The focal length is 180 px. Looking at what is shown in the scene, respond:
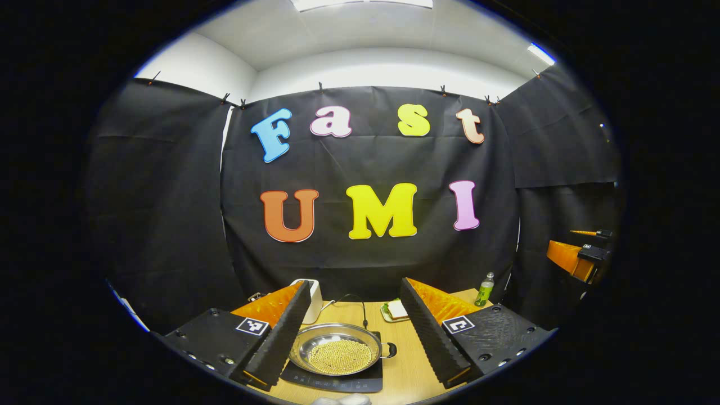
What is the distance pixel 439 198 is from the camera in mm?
859

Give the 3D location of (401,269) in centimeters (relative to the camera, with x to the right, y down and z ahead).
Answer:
(22.1, 37.3, 85.4)

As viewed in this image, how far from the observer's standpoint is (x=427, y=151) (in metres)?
0.877

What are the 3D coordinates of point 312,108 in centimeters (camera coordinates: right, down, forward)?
(-26.2, -62.5, 86.5)

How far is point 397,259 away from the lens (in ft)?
2.808

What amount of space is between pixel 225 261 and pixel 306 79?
4.668ft

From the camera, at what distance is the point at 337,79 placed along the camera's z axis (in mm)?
914

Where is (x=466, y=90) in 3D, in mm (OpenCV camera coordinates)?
(831, -1004, 921)

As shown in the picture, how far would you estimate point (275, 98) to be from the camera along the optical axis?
0.859 m

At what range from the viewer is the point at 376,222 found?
0.863 m

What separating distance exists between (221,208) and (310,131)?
721 mm

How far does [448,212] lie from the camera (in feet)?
2.788

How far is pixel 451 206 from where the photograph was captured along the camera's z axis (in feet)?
2.787

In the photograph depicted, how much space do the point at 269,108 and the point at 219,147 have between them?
402 mm

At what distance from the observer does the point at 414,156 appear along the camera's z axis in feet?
2.866

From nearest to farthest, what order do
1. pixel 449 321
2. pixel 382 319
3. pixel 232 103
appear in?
pixel 449 321
pixel 382 319
pixel 232 103

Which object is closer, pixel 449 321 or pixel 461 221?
pixel 449 321

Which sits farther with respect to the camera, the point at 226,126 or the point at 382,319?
the point at 226,126

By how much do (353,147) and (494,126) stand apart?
1002 mm

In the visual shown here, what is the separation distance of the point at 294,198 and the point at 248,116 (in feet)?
2.356

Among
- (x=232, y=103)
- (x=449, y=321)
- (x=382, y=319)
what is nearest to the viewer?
(x=449, y=321)

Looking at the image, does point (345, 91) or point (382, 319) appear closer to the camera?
point (382, 319)

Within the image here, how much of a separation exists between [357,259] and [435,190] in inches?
21.98
